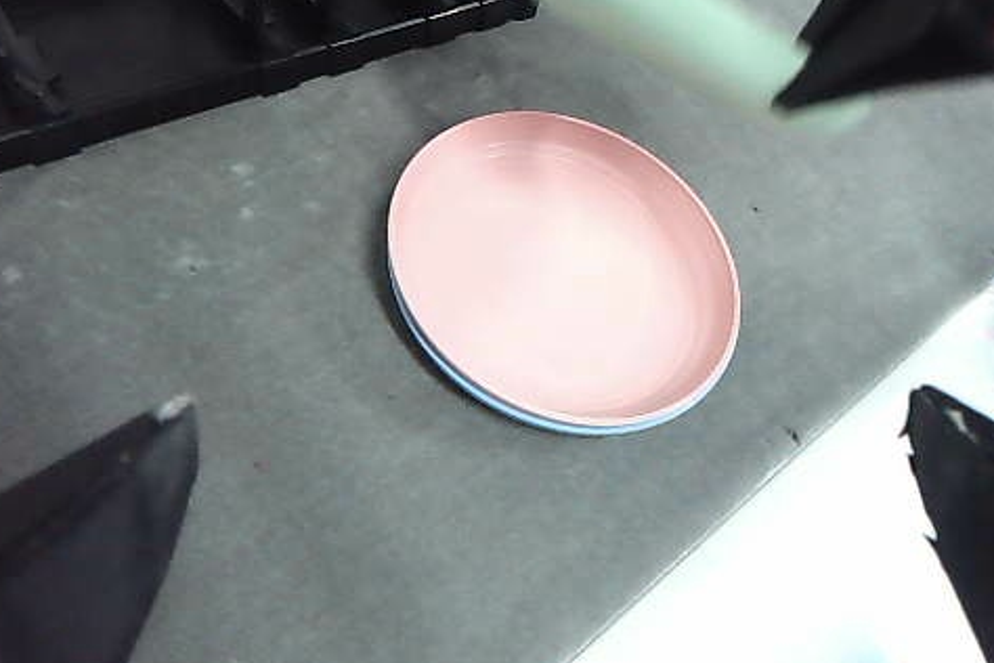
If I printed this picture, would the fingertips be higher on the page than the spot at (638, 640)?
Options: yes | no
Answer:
yes
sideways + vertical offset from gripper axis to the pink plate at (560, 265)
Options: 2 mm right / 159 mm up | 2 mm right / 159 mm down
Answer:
2 mm right / 159 mm down
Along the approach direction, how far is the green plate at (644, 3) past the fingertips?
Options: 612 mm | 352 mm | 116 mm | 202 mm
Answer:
352 mm
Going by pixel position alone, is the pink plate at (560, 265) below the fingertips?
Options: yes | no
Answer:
no
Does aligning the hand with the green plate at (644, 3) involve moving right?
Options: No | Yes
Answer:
Yes
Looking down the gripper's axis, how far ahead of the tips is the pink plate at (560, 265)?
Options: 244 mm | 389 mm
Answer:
389 mm
